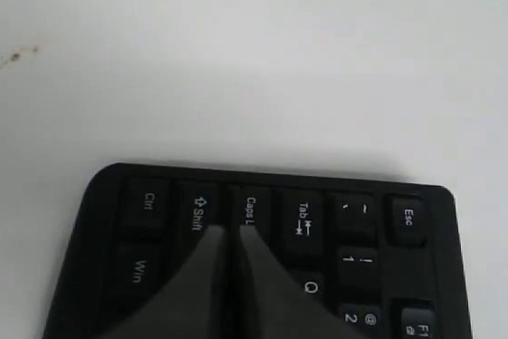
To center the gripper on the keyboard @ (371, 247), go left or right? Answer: right
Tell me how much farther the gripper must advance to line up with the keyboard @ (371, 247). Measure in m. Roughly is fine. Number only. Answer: 0.04
